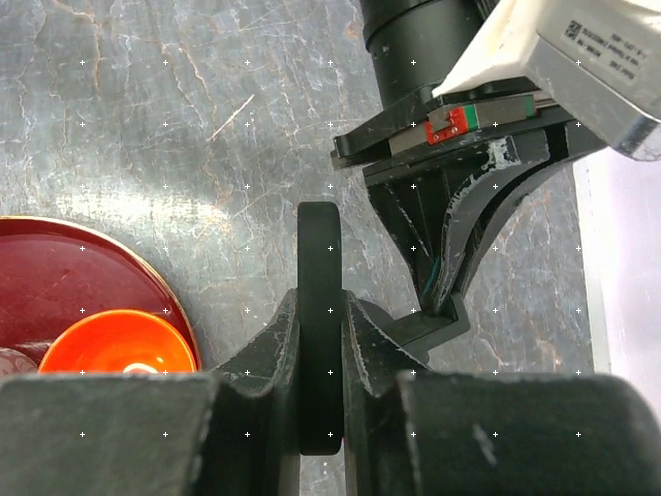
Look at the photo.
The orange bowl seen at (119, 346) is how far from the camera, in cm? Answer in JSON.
{"estimate_cm": 32}
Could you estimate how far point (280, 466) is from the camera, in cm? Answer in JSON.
{"estimate_cm": 6}
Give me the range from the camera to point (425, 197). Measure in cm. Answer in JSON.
{"estimate_cm": 19}
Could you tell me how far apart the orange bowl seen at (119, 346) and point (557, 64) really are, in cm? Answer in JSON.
{"estimate_cm": 34}
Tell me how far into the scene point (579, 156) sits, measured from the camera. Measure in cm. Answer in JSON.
{"estimate_cm": 15}
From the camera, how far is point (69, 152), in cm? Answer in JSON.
{"estimate_cm": 37}
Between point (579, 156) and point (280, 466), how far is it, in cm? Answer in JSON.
{"estimate_cm": 14}
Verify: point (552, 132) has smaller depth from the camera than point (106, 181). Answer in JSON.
{"estimate": true}
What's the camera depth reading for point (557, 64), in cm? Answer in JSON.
{"estimate_cm": 9}
